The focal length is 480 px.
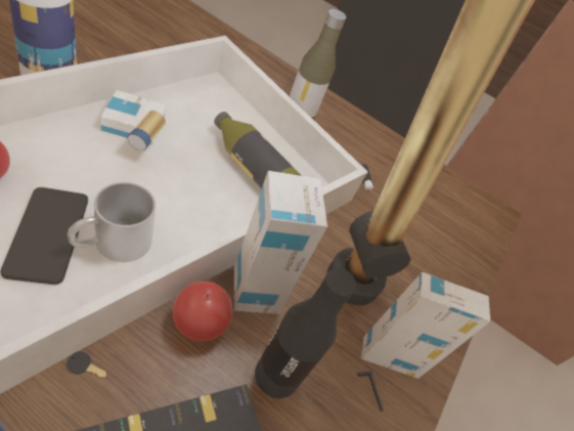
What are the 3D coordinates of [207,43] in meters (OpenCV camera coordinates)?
(-0.149, -0.321, 0.915)

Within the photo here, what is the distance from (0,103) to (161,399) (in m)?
0.49

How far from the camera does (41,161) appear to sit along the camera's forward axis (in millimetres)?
728

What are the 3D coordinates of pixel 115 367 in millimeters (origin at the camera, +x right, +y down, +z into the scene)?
(-203, 179, 572)

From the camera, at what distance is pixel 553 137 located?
1385 millimetres

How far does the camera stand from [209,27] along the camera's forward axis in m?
1.09

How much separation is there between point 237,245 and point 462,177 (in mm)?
561

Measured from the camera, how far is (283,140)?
0.91 meters

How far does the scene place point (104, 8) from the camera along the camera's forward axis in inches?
40.32

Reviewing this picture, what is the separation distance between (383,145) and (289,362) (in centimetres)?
59.0

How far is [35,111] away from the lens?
77.1 centimetres

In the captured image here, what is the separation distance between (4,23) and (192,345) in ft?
2.36

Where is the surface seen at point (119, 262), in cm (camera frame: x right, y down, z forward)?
(-22.7, 6.4, 65.7)

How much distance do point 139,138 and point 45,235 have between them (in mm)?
196

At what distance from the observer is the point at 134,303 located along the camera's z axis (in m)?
0.58

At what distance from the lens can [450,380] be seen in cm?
68.7

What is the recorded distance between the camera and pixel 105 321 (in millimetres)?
566

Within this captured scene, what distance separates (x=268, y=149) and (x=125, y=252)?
281 mm
